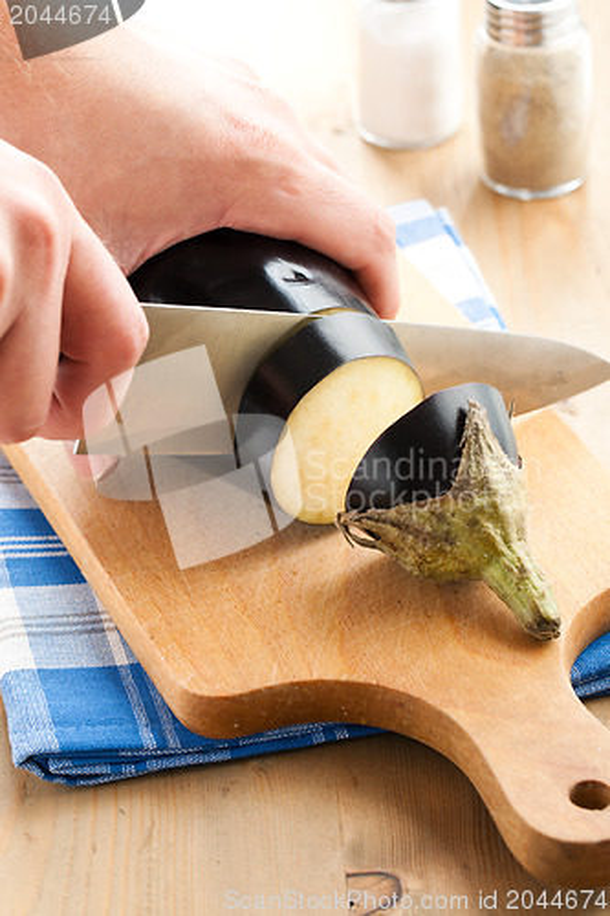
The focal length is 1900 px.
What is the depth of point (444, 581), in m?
0.640
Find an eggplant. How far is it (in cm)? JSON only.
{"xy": [365, 424], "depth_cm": 65.5}
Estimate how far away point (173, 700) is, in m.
0.620
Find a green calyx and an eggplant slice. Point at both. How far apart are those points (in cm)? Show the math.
Green calyx: at (468, 532), depth ≈ 61.9 cm
Eggplant slice: at (325, 409), depth ≈ 64.9 cm
Difference in the image plane ≈ 6.2 cm
Depth difference = 64.9 − 61.9 = 3.0 cm
Distance = √(difference in the image plane² + depth difference²) = √(6.2² + 3.0²) = 6.9 cm
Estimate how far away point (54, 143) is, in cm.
67.3
